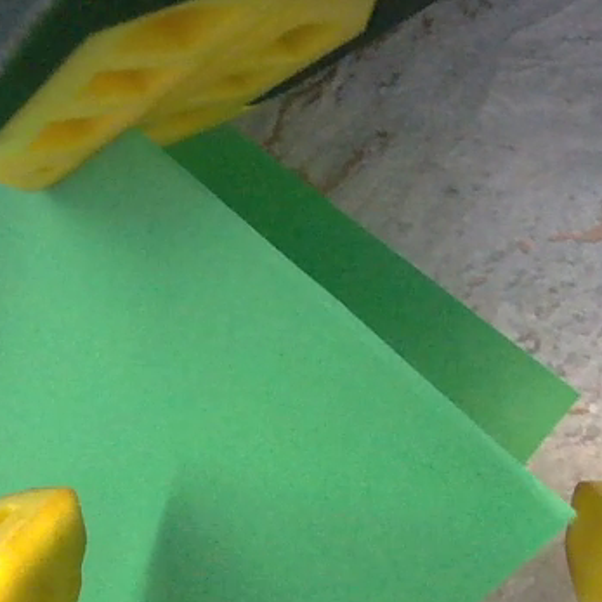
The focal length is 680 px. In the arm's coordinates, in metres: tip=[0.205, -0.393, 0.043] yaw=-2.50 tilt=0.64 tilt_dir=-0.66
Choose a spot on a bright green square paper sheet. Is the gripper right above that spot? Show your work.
Bright green square paper sheet: at (297, 510)
Where the gripper would land: (321, 524)
Error right in the image ≈ -0.002 m
Error up in the image ≈ 0.003 m
Image right, in the arm's axes = (cos(yaw), sin(yaw)) = (cos(-2.50), sin(-2.50)) = (-0.801, -0.598)
Image up, in the arm's axes = (-sin(yaw), cos(yaw)) = (0.598, -0.801)
Move = error right × image right + error up × image up = -0.002 × (-0.801, -0.598) + 0.003 × (0.598, -0.801) = (0.003, -0.001) m
New position = tip + move = (0.205, -0.393) + (0.003, -0.001) = (0.208, -0.394) m
Length of the move = √(0.003² + (-0.001)²) = 0.003 m
Lined up (within 0.02 m)? 0.003 < 0.02, so yes
